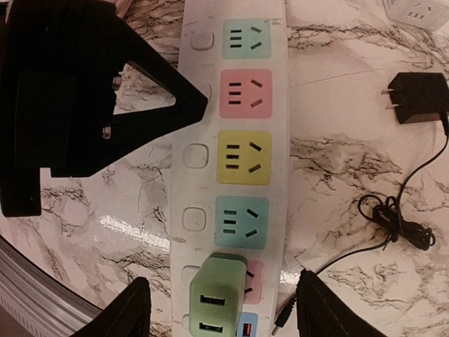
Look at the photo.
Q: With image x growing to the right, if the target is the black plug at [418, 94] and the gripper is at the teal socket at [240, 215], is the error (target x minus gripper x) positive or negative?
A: positive
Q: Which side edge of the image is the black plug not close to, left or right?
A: left
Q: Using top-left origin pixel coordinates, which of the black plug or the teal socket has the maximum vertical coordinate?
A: the teal socket
